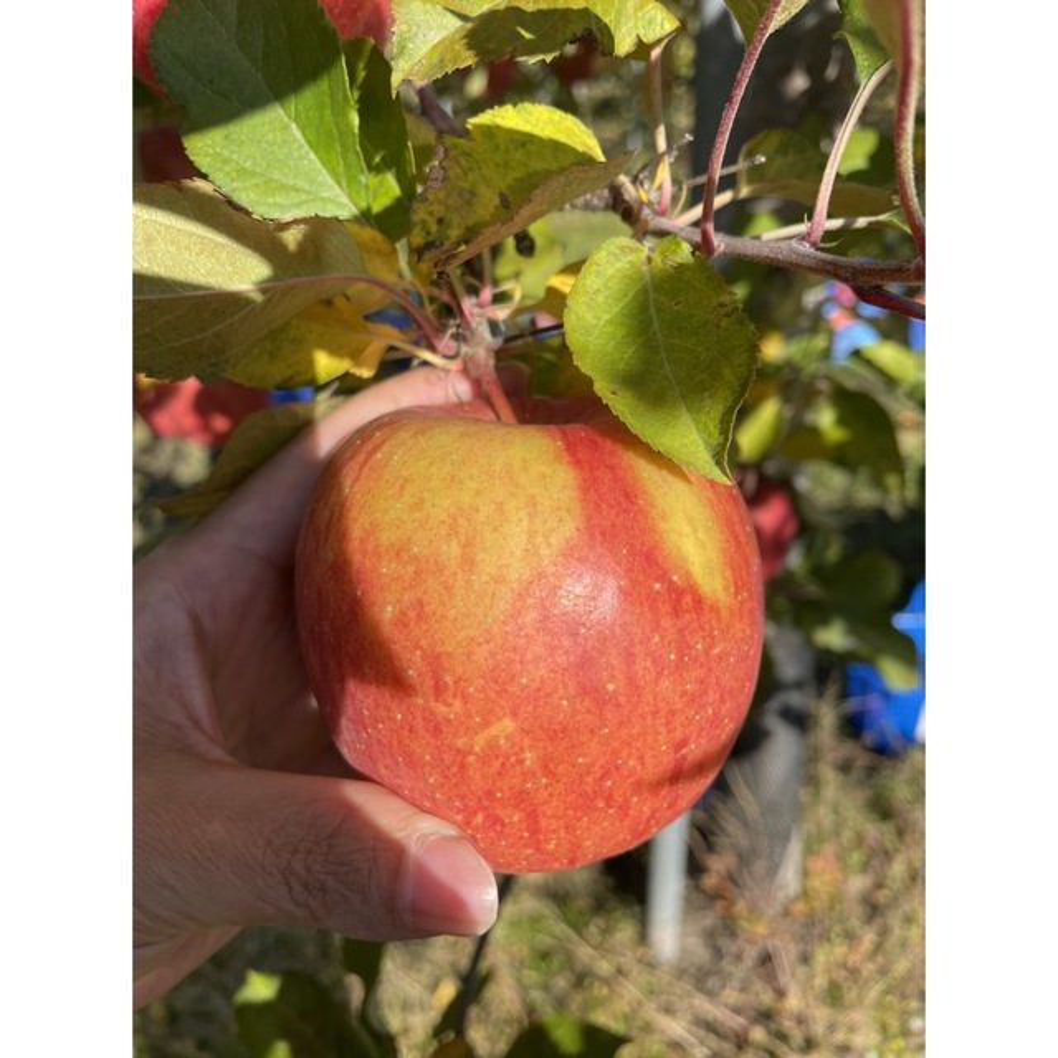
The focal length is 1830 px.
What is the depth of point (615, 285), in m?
0.32
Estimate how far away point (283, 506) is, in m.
0.43
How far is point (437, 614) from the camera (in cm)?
32.4
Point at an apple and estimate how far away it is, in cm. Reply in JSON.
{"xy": [529, 624], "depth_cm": 32.2}
